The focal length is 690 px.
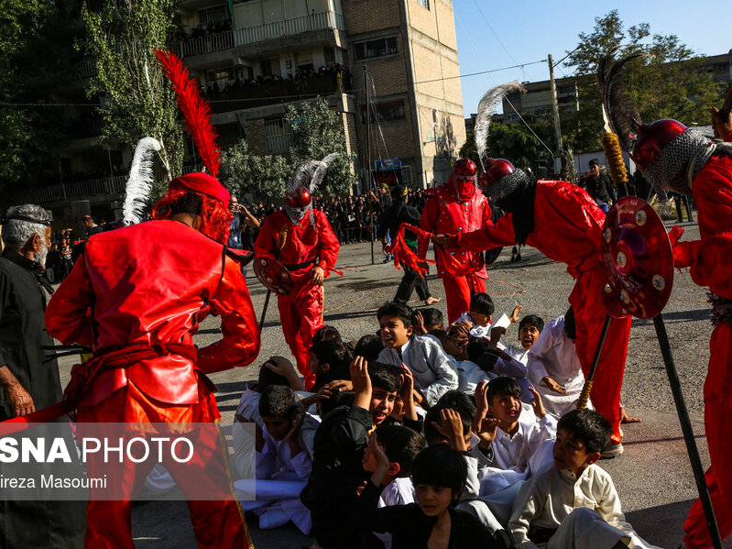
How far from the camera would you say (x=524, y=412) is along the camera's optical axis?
421 cm

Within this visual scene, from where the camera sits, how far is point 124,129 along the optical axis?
86.8 ft

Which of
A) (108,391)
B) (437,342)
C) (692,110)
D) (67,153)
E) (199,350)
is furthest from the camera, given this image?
(67,153)

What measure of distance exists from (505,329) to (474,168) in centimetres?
199

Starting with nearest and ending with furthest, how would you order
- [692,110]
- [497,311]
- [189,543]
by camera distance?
[189,543], [497,311], [692,110]

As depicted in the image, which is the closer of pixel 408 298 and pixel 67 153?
pixel 408 298

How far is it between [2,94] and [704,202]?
3451 centimetres

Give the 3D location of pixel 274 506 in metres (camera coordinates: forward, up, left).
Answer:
(4.03, -1.36, 0.54)

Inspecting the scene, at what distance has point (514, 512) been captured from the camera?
3.13m

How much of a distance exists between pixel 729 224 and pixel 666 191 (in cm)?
56

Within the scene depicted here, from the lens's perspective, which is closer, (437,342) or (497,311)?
(437,342)

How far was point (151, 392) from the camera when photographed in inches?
104

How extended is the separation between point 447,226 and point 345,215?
55.1 ft

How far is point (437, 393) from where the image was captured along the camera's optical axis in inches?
193

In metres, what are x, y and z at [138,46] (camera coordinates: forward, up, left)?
(27.02, 8.79, 8.74)

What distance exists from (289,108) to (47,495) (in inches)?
1026

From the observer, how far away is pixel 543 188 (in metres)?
4.26

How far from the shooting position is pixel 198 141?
4969 mm

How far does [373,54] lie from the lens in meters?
31.4

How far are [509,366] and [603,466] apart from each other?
4.22 feet

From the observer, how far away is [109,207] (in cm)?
3397

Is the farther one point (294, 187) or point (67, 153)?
point (67, 153)

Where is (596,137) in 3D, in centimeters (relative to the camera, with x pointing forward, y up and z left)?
(2901, 586, -984)
